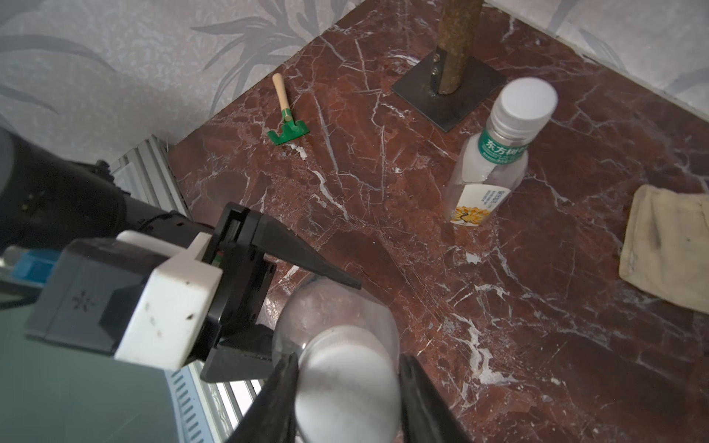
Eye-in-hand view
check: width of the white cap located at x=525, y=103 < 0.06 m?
Yes.
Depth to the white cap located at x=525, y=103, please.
0.191 m.
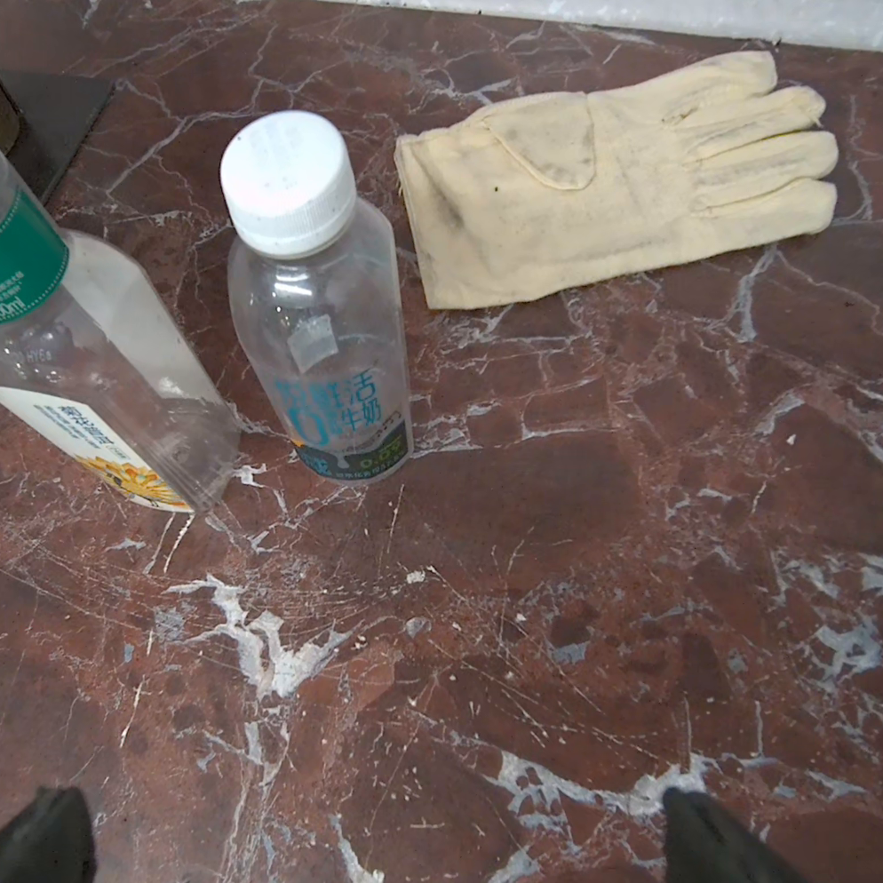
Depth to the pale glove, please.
0.366 m.
